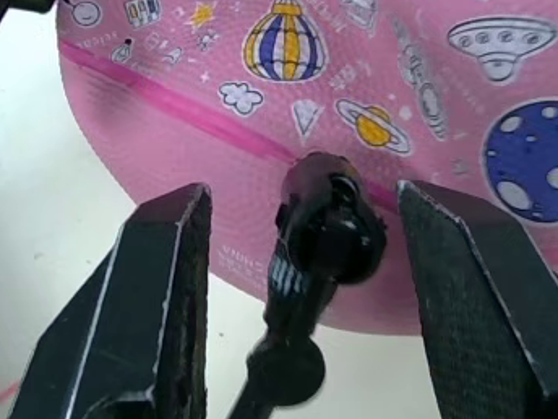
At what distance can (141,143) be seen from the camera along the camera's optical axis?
6.98 inches

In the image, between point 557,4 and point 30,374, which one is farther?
point 557,4

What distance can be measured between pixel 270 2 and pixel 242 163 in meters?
0.042

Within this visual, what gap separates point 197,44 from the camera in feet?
0.551

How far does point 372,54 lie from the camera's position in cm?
15.0

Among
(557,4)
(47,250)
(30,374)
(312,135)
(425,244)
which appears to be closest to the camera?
(30,374)

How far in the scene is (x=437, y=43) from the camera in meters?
0.135

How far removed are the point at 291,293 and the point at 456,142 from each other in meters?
0.058

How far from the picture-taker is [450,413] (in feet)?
0.276

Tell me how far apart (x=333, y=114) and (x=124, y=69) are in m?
0.062

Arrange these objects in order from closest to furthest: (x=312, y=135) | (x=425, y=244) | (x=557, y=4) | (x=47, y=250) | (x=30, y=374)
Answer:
1. (x=30, y=374)
2. (x=425, y=244)
3. (x=557, y=4)
4. (x=312, y=135)
5. (x=47, y=250)

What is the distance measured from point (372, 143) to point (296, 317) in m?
0.063

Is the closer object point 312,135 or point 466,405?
point 466,405

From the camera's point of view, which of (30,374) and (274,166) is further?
(274,166)

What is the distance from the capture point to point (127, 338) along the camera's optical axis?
64mm

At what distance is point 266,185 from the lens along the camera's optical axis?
0.163m

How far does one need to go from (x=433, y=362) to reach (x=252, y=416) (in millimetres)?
35

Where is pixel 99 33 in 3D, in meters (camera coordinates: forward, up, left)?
(0.174, 0.050, 0.051)

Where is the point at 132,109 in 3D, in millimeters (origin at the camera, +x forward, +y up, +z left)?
(176, 28, 41)

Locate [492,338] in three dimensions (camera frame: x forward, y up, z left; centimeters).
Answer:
(6.8, -1.3, -2.2)

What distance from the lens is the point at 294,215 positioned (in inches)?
4.05

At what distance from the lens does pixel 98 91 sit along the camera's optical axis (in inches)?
7.02
